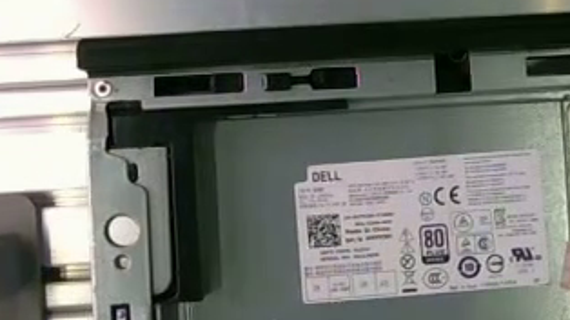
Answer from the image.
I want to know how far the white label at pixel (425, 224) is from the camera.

around 0.224m

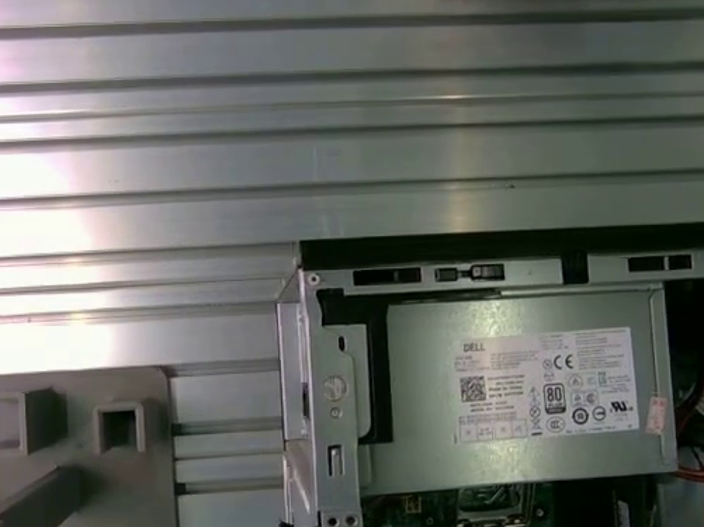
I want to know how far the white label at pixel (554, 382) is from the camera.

around 0.227m

